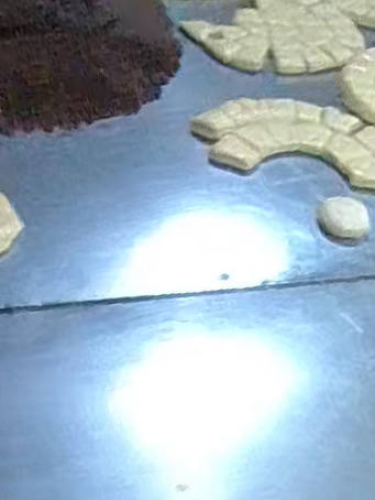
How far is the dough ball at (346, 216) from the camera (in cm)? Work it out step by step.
Opposite edges: (316, 218), (370, 218)
True size ≈ 6.5 cm
Apparent size = 370 - 316 = 54 px
Focal length ≈ 710 px
Depth = focal length · true size / apparent size = 710 · 6.5 / 54 = 85.5 cm
